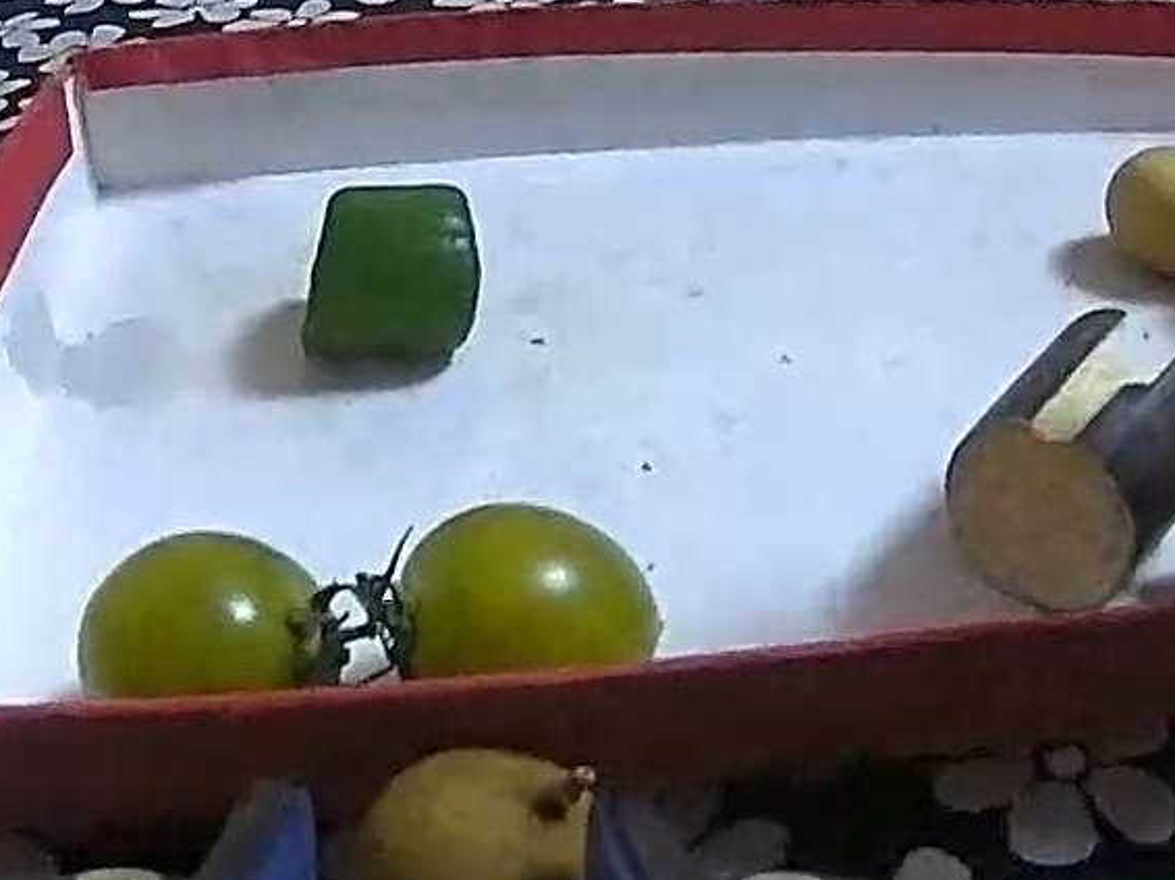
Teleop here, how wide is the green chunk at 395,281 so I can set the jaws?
~0.030m
